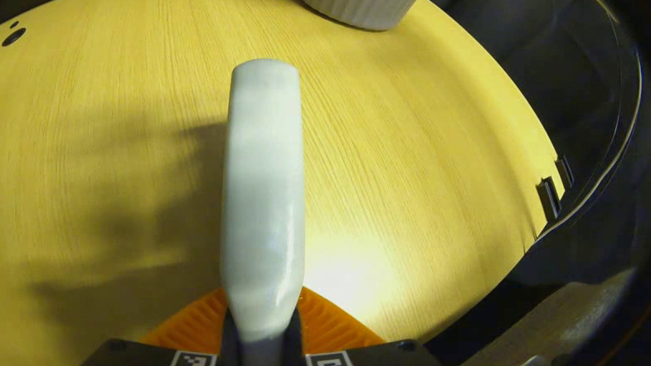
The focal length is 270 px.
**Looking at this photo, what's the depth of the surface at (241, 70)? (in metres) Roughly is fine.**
0.12

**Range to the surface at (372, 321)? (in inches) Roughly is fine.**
8

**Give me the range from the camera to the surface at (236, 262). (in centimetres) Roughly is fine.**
9

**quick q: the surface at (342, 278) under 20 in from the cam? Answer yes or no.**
yes

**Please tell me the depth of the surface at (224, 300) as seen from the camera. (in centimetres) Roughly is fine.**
11

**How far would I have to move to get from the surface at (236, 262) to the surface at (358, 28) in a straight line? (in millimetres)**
366

